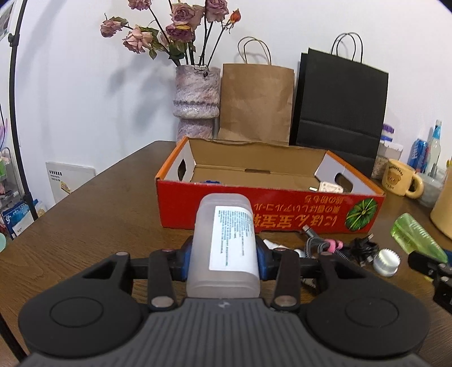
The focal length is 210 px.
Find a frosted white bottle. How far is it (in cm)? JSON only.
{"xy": [223, 269], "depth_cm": 10.4}
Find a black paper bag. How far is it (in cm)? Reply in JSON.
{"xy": [339, 107], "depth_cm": 47.7}
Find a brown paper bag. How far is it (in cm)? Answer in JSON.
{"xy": [256, 93], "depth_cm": 54.9}
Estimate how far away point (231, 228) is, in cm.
12.9
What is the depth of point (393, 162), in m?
0.47
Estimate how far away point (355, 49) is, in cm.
46.2
